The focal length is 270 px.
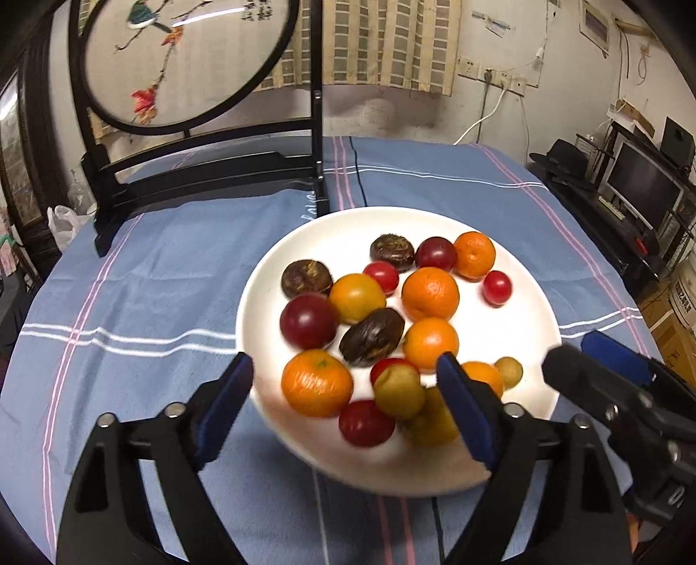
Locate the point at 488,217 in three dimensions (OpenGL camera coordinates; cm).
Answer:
(20.4, 9.7, -33.1)

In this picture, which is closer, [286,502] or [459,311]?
[286,502]

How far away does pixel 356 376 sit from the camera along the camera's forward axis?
0.177 m

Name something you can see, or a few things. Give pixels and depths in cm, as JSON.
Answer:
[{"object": "white plate", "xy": [518, 330], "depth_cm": 19.6}]

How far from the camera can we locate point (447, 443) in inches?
4.97

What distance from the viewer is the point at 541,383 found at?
0.149m

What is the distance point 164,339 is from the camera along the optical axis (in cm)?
19.3

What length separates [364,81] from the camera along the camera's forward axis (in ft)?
2.348

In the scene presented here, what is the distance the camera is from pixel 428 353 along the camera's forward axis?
15.9 centimetres

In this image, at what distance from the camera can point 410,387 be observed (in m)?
0.126

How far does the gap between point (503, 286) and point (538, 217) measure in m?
0.244

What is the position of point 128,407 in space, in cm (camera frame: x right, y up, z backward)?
(-17.3, -9.8, -14.6)

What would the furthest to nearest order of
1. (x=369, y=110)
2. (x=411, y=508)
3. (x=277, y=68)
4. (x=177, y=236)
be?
(x=369, y=110) → (x=277, y=68) → (x=177, y=236) → (x=411, y=508)

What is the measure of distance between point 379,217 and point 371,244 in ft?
0.123

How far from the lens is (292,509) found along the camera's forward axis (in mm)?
118

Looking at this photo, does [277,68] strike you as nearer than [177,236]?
No

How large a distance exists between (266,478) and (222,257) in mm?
219

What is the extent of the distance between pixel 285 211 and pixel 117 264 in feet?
0.782
